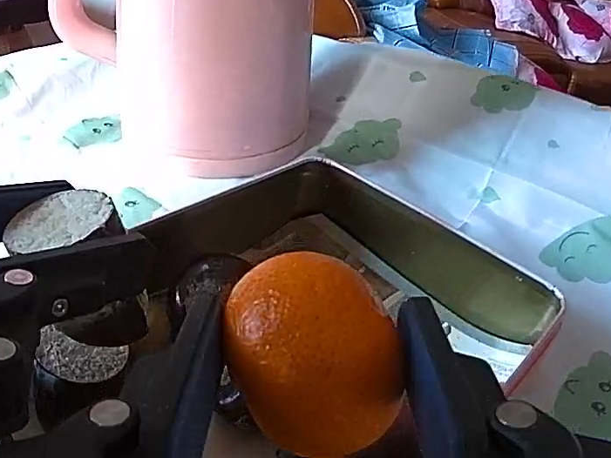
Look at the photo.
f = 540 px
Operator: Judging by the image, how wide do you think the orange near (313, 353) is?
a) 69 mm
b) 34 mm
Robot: b) 34 mm
